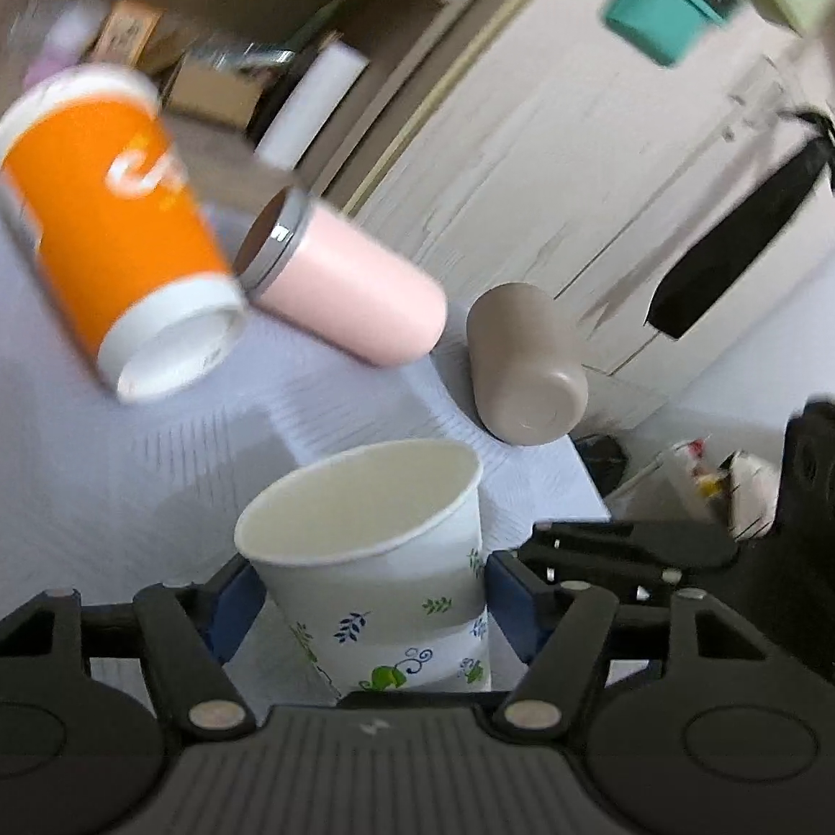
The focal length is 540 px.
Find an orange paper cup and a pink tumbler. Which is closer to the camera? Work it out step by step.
Orange paper cup: at (82, 167), depth ≈ 16.2 cm
Pink tumbler: at (310, 267), depth ≈ 24.4 cm
Compare the depths: 16.2 < 24.4
Closer to the camera: orange paper cup
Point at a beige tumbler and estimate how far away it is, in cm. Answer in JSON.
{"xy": [530, 384], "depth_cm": 31.4}
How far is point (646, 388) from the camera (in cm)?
120.9
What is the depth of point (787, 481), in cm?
14.9
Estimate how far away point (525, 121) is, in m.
0.525
